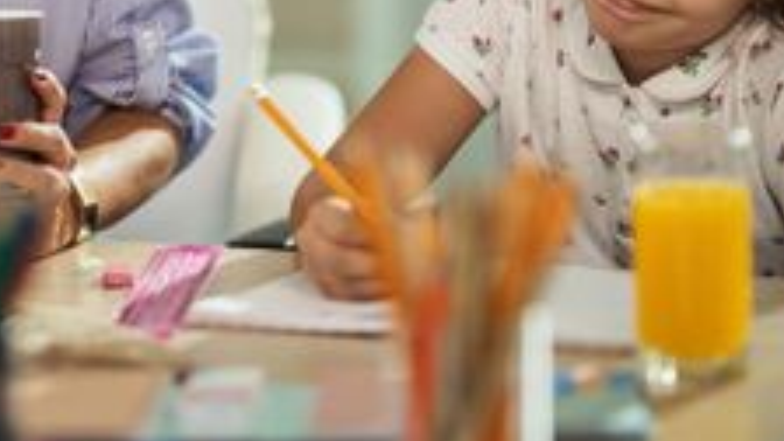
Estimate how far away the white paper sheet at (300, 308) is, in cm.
211.4
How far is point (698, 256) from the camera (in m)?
1.970
